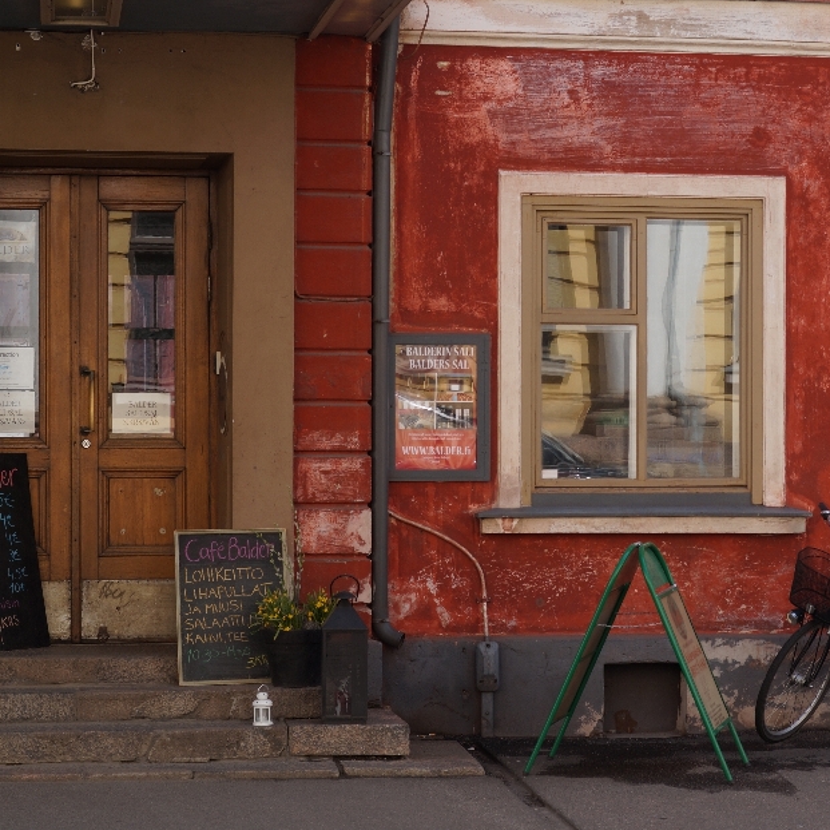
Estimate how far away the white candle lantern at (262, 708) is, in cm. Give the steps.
Edge pixels: (262, 684), (262, 726)
Actual size ≈ 20.3 cm
Size in pixels = 726 − 684 = 42 px
Focal length ≈ 1690 px
Depth = focal length × actual size ÷ size in pixels = 1690 × 20.3 ÷ 42 = 816.8 cm
